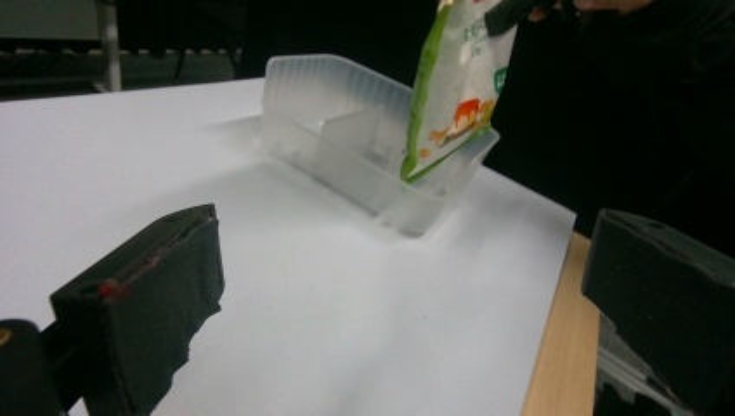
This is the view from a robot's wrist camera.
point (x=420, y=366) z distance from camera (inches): 9.8
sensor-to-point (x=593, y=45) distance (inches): 14.3
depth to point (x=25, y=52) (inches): 66.7
